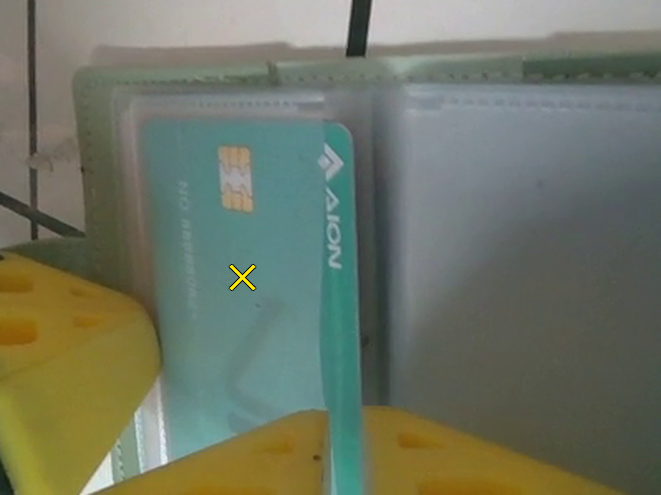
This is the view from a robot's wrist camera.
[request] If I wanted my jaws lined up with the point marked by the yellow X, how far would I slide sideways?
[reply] 1.9 cm left
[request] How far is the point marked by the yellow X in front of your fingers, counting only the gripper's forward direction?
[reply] 3.3 cm
